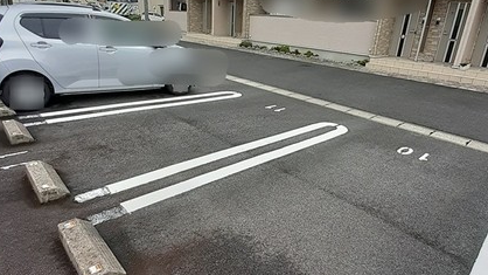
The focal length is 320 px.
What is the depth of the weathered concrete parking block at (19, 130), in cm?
370.1
